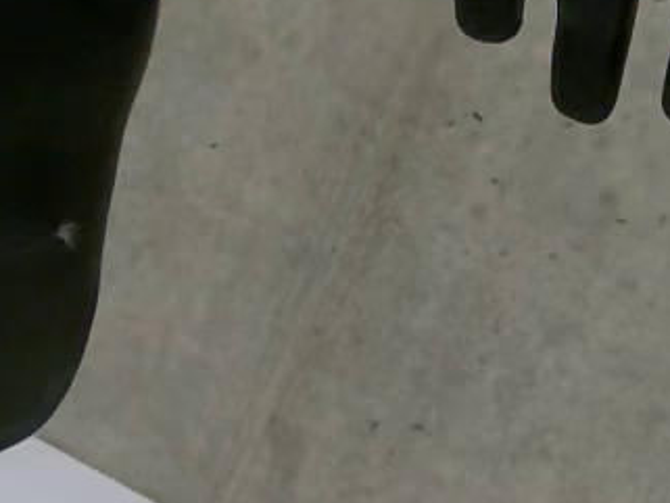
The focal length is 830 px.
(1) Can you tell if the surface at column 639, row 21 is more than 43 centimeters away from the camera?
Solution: yes
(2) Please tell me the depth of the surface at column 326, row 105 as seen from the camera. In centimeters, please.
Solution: The depth is 72.7 centimeters.
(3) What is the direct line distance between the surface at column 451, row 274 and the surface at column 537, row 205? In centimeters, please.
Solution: That's roughly 9.0 centimeters.
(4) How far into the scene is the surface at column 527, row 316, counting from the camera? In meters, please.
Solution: 0.651 meters, roughly.
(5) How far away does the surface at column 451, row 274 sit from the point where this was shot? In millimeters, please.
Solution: Depth: 676 millimeters.
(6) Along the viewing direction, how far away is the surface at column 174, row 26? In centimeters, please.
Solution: Estimated at 78.4 centimeters.
